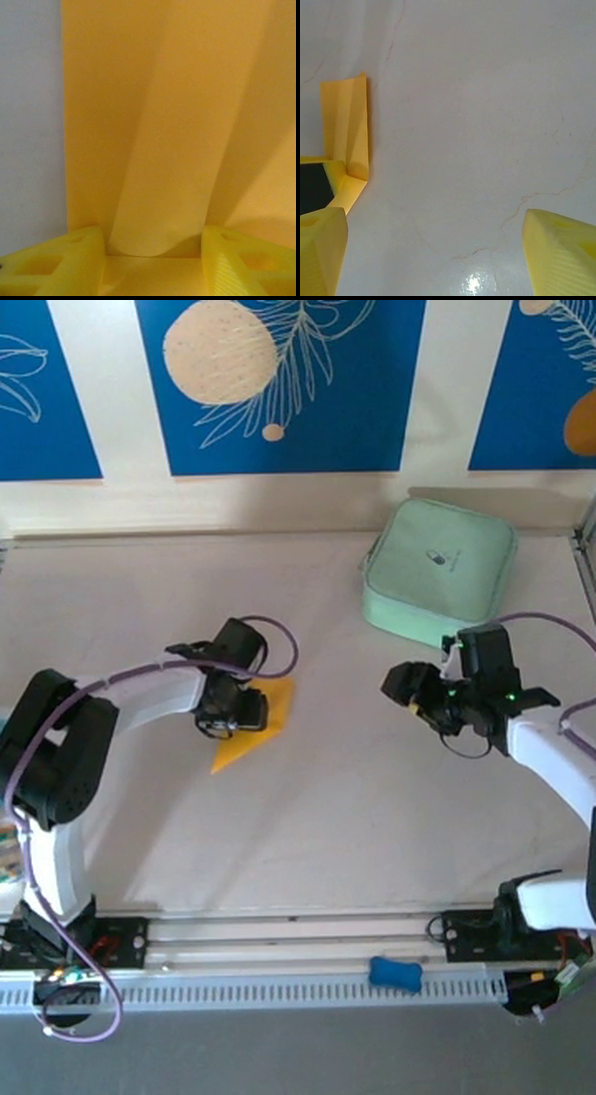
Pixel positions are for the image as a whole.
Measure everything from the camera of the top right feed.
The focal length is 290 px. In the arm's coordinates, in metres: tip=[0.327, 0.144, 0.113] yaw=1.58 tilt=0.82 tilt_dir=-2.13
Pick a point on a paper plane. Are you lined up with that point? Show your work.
Paper plane: at (344, 118)
Going straight down, the gripper lands at: (550, 169)
Offset right in the picture: about -0.220 m
Offset up in the picture: about 0.020 m
Picture right, in the arm's axes = (cos(yaw), sin(yaw)) = (cos(1.58), sin(1.58)) = (-0.009, 1.000)
Picture up, in the arm's axes = (-sin(yaw), cos(yaw)) = (-1.000, -0.009)
Move = offset right * picture right + offset up * picture up = -0.220 * (-0.009, 1.000) + 0.020 * (-1.000, -0.009) = (-0.018, -0.220) m
New position = tip + move = (0.327, 0.144) + (-0.018, -0.220) = (0.309, -0.076) m
Length of the move = sqrt((-0.018)^2 + (-0.220)^2) = 0.221 m
Lined up (within 0.02 m)? 0.221 >= 0.02, so no
